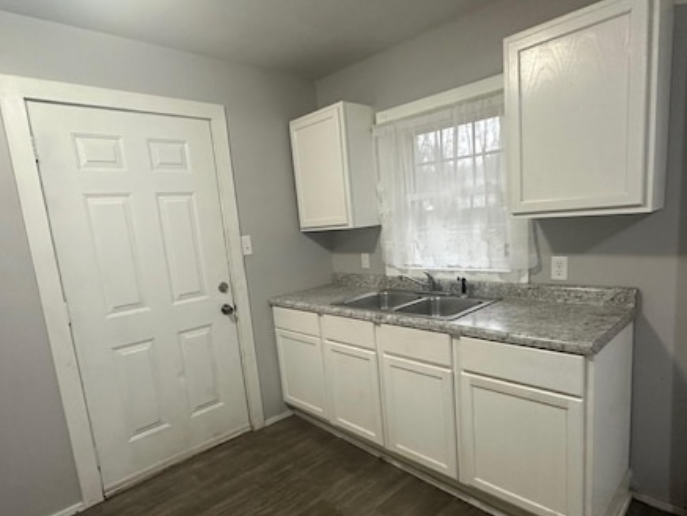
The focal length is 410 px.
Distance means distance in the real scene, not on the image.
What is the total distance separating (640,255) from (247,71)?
241 centimetres

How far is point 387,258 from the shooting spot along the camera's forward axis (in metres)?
2.68

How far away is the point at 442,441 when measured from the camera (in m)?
1.87

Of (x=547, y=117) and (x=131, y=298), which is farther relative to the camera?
(x=131, y=298)

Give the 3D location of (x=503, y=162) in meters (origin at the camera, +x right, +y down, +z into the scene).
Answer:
(0.79, -0.46, 2.08)

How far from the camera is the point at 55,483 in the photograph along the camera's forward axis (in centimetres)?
196

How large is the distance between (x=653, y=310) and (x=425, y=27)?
71.5 inches

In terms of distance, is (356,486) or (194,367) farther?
(194,367)

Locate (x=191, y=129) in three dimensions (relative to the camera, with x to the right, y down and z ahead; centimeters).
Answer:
(-89, -74, 247)

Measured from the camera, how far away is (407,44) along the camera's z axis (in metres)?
2.50

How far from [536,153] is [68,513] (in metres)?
2.79

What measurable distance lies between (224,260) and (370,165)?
3.61 feet

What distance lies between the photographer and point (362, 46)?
2566mm

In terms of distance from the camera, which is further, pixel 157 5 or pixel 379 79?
pixel 379 79

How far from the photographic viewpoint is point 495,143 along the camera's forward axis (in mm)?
2097

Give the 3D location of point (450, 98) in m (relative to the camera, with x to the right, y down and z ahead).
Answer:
(0.57, -0.83, 2.26)

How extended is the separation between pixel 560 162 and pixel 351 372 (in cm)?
144

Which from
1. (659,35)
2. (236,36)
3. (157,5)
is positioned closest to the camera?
(659,35)

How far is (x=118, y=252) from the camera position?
2199mm

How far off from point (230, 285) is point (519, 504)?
196cm

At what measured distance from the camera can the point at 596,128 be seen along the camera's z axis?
5.13ft

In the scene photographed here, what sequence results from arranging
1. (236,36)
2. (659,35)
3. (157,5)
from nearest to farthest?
(659,35) < (157,5) < (236,36)

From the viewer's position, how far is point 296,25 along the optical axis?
7.35 feet
